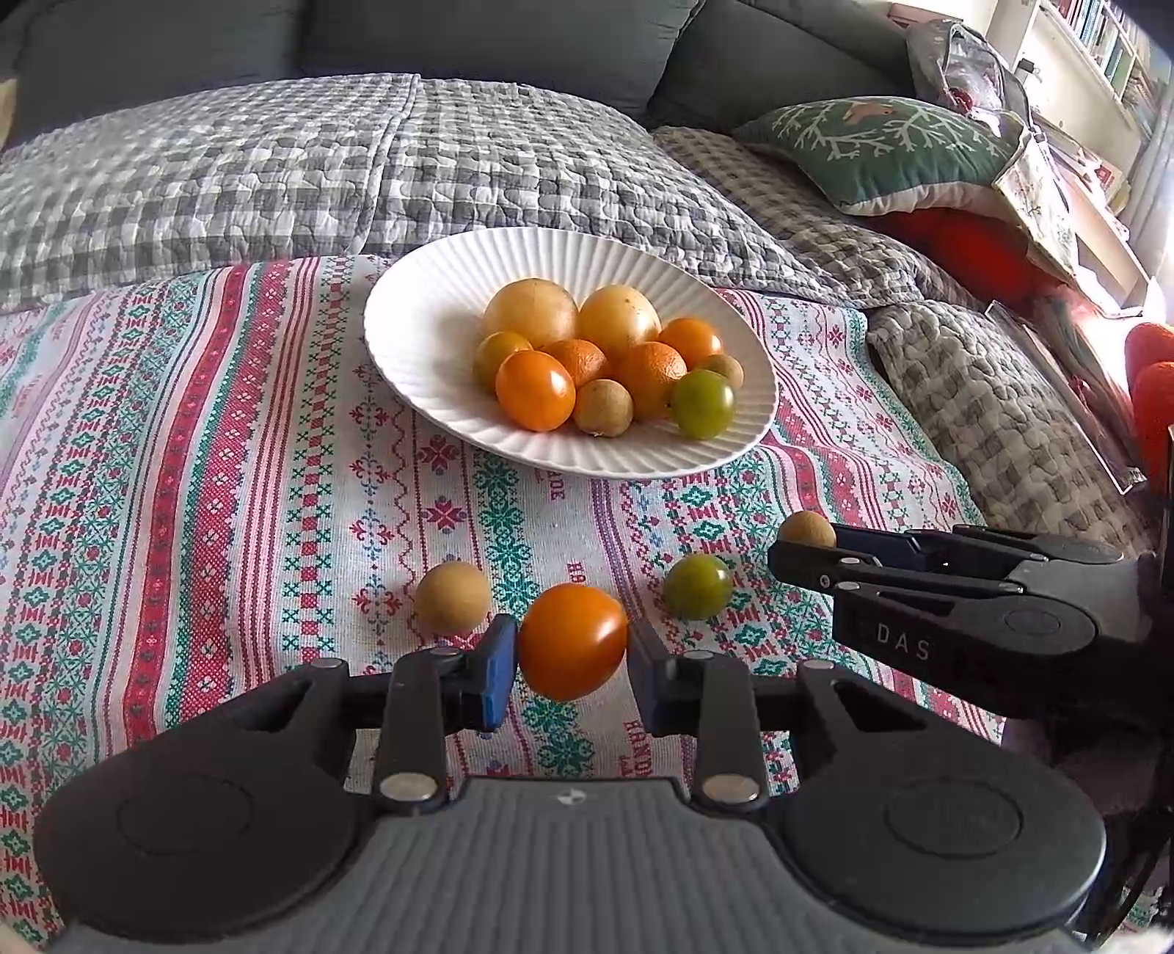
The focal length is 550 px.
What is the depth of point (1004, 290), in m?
0.47
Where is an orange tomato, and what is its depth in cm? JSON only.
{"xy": [572, 637], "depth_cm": 14.1}
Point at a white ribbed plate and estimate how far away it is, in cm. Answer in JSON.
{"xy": [422, 319], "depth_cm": 26.2}
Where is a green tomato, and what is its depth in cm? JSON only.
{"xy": [698, 584], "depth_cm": 20.7}
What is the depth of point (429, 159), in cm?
33.7
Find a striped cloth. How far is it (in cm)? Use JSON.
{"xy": [221, 501], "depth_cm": 19.0}
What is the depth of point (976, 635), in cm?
10.8
